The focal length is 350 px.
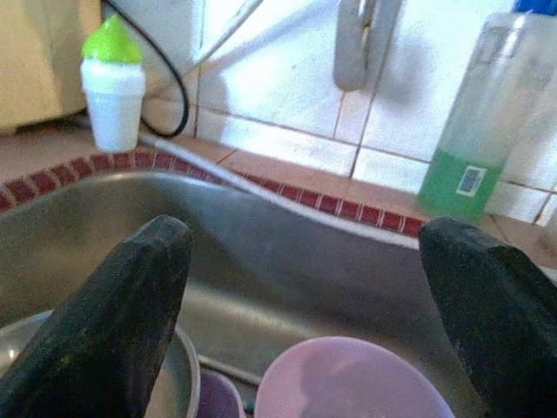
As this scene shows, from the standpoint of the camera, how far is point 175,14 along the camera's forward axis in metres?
0.37

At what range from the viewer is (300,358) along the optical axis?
0.29m

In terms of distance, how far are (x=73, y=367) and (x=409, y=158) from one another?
361 mm

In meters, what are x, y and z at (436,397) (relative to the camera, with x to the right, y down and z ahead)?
(0.123, 0.151, 0.271)

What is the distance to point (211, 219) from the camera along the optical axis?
0.34 m

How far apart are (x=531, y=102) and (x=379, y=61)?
13.2cm

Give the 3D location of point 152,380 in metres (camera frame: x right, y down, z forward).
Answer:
(-0.027, 0.038, 0.074)

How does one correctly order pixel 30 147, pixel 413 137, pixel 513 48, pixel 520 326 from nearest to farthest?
pixel 520 326, pixel 513 48, pixel 30 147, pixel 413 137

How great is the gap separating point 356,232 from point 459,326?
221 mm

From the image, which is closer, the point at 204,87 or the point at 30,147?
the point at 30,147

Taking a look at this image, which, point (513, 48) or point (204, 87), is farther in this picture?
point (204, 87)

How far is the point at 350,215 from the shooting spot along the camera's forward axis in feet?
1.03

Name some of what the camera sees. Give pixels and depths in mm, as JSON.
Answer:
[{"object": "purple bowl", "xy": [348, 378], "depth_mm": 281}]

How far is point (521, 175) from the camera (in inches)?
13.44

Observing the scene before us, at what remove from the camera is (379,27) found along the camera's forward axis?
0.31 metres

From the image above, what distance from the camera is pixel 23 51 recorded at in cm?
28.7

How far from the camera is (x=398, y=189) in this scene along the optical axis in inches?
14.83

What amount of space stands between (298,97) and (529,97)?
205mm
